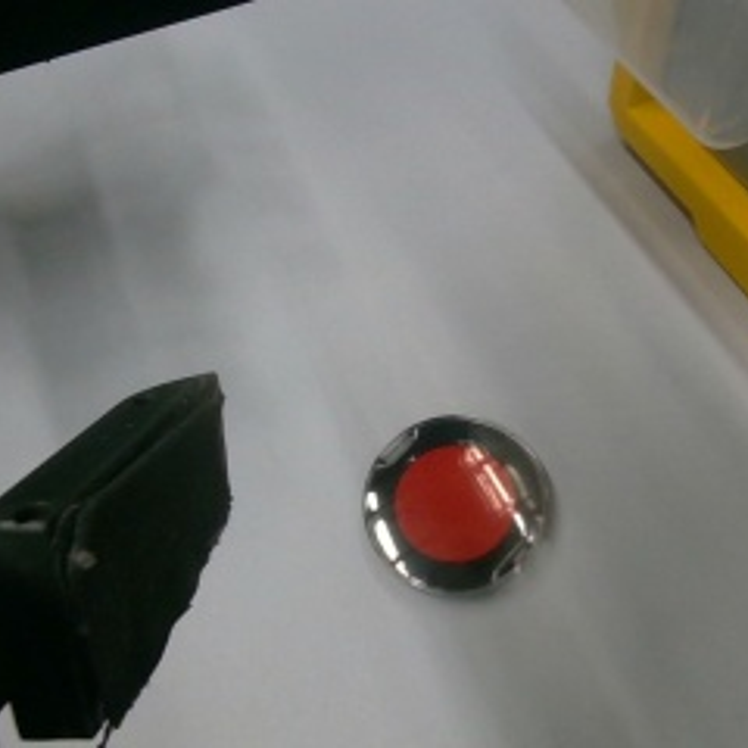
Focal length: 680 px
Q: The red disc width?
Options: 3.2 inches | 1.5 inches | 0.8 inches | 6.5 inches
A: 1.5 inches
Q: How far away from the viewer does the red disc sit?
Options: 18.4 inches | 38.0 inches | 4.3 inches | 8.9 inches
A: 8.9 inches
